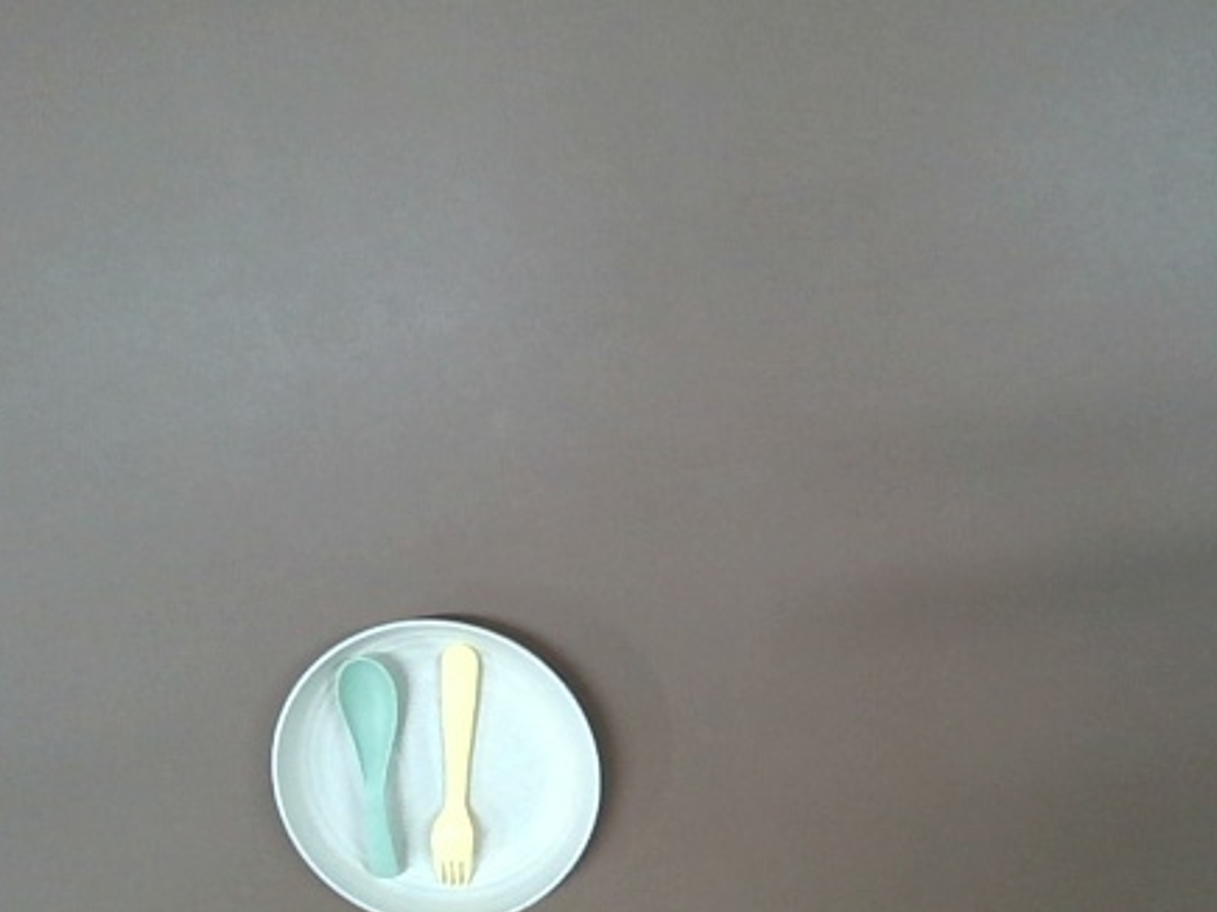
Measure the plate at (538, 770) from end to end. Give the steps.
Physical size ≈ 20.0 cm
Edges: (320, 658), (549, 888)
Size in pixels = √((549 − 320)² + (888 − 658)²) = 325 px
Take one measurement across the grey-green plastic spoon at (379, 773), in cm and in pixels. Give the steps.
Physical size ≈ 14.1 cm
Edges: (361, 658), (396, 873)
Size in pixels = √((396 − 361)² + (873 − 658)²) = 218 px
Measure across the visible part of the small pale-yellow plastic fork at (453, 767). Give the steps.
Physical size ≈ 15.6 cm
Edges: (452, 885), (456, 644)
Size in pixels = √((456 − 452)² + (885 − 644)²) = 241 px
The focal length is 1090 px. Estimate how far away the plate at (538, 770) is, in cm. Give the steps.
Depth = focal length × physical size / size in pixels = 1090 × 20.0 / 325 = 67.1 cm
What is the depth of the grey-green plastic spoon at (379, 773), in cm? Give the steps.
Depth = focal length × physical size / size in pixels = 1090 × 14.1 / 218 = 70.5 cm
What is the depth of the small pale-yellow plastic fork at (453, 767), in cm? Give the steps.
Depth = focal length × physical size / size in pixels = 1090 × 15.6 / 241 = 70.6 cm
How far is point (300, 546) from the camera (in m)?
0.646
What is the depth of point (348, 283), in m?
0.614
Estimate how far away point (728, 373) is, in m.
0.624
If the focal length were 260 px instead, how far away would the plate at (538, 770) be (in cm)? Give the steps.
Depth = focal length × physical size / size in pixels = 260 × 20.0 / 325 = 16.0 cm
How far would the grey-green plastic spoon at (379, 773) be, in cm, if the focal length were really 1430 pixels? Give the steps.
Depth = focal length × physical size / size in pixels = 1430 × 14.1 / 218 = 92.5 cm
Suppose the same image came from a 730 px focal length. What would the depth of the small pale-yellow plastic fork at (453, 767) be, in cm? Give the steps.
Depth = focal length × physical size / size in pixels = 730 × 15.6 / 241 = 47.3 cm
